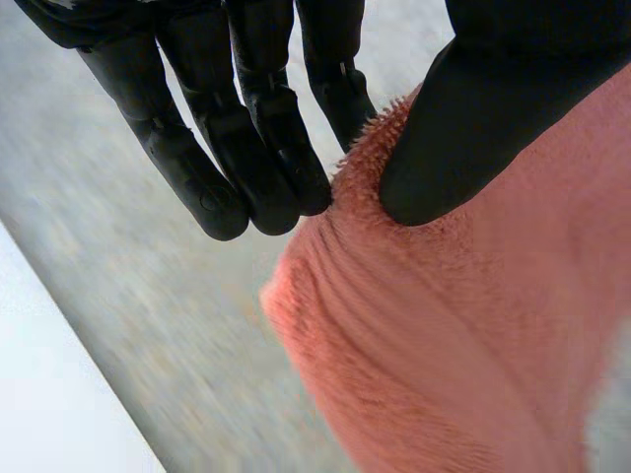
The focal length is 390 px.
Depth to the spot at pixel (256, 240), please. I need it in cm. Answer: 60.2cm
